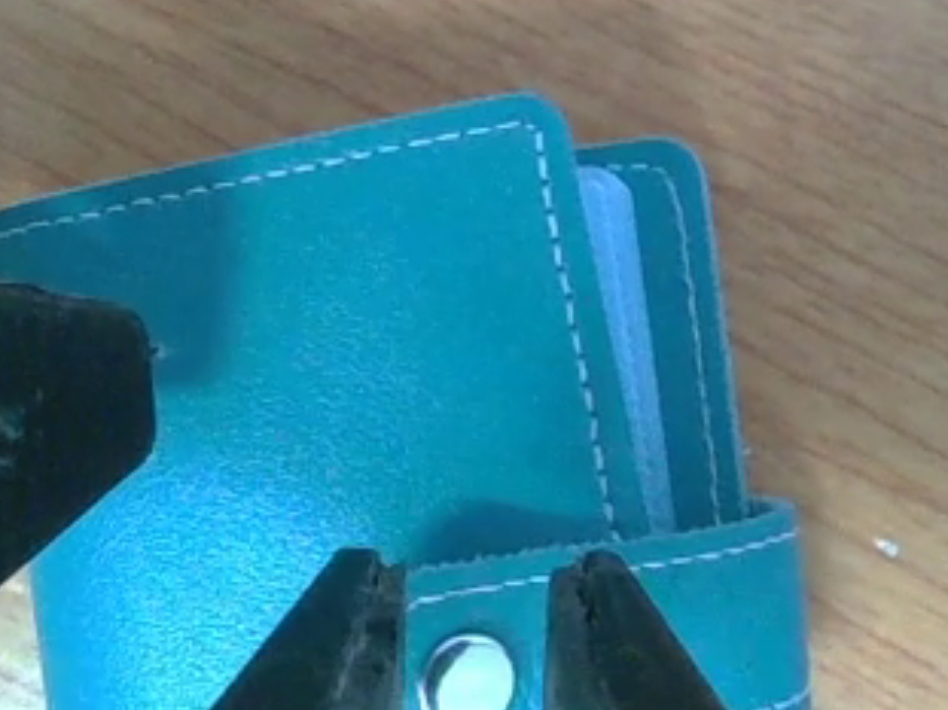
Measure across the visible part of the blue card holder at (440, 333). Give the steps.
Real size ~ 7.7 cm
Edges: (34, 572), (741, 482)
Size in the image = sqrt((741 - 34)**2 + (572 - 482)**2) = 713 px
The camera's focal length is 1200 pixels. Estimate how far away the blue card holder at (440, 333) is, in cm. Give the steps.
Depth = focal length * real size / size in the image = 1200 * 7.7 / 713 = 13.0 cm
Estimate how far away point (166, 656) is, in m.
0.123
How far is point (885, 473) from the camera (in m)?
0.134
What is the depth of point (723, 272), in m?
0.138
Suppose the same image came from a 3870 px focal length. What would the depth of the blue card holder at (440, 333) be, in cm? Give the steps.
Depth = focal length * real size / size in the image = 3870 * 7.7 / 713 = 41.8 cm
